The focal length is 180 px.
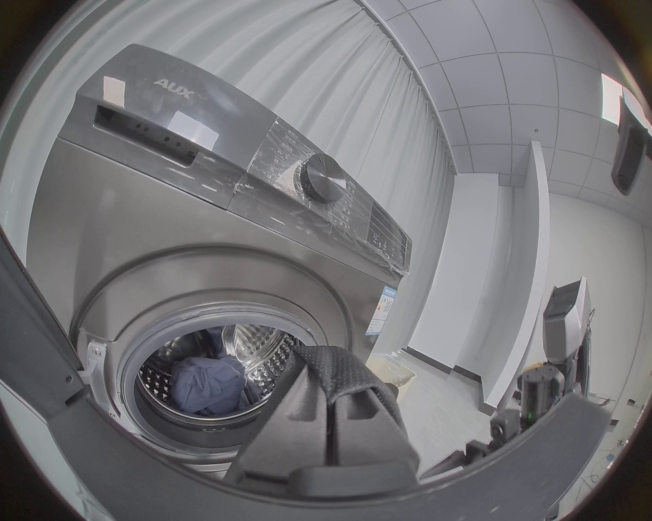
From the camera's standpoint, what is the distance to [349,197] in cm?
24.1

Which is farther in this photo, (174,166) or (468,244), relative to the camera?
(468,244)

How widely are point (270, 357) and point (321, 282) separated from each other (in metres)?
0.462

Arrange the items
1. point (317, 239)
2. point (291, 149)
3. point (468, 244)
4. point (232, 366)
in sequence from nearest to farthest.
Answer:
1. point (291, 149)
2. point (317, 239)
3. point (232, 366)
4. point (468, 244)

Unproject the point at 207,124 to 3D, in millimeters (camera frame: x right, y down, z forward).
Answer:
(-104, -120, 114)

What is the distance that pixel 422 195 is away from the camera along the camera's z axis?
150.6 centimetres

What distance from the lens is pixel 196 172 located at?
124 millimetres

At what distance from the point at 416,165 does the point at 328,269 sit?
64.03 inches

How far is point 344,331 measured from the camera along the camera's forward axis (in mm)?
307

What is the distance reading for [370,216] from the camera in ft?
0.910

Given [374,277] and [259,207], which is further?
[374,277]

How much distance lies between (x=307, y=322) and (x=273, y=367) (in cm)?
39.9

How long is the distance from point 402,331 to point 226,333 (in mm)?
1924

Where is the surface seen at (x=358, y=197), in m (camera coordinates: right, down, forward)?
(0.049, -0.094, 0.255)

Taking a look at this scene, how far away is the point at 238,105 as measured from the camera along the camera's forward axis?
0.130 meters

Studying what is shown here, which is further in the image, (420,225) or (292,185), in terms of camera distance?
(420,225)

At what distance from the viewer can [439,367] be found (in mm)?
1654

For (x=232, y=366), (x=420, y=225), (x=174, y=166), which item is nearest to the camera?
(x=174, y=166)

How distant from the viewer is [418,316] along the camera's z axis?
2007 mm

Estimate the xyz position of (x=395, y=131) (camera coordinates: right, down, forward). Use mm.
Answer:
(525, -968, 1105)

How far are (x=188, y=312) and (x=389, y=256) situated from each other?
31.7 cm

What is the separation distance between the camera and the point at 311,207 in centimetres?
19.8

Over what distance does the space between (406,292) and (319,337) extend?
1631 mm
